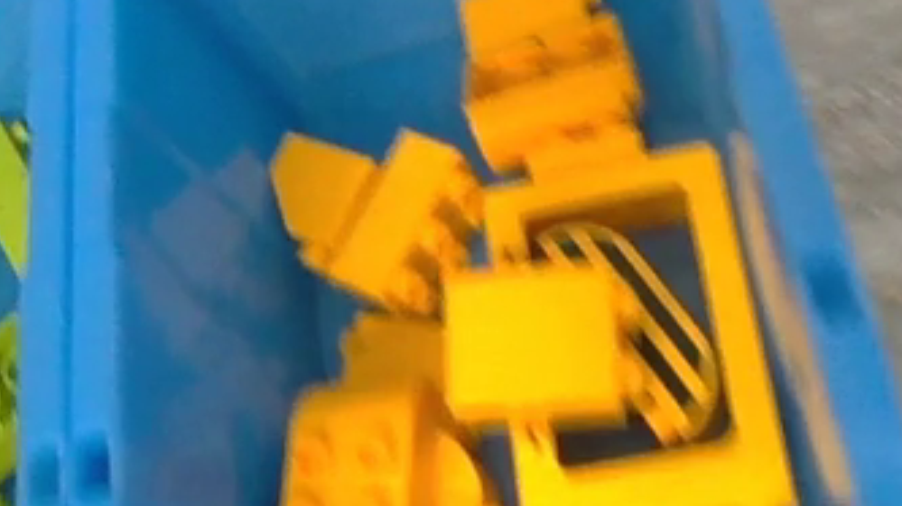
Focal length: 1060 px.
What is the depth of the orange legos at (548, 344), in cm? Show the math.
Real span ≈ 4.1 cm
Endpoints: (442, 352), (623, 340)
Span in the image = √((623 − 442)² + (352 − 340)²) = 181 px
Depth = focal length × real span ÷ span in the image = 1060 × 4.1 ÷ 181 = 24.0 cm
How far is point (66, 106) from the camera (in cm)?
23.8
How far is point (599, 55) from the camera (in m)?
0.316
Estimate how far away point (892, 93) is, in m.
0.312
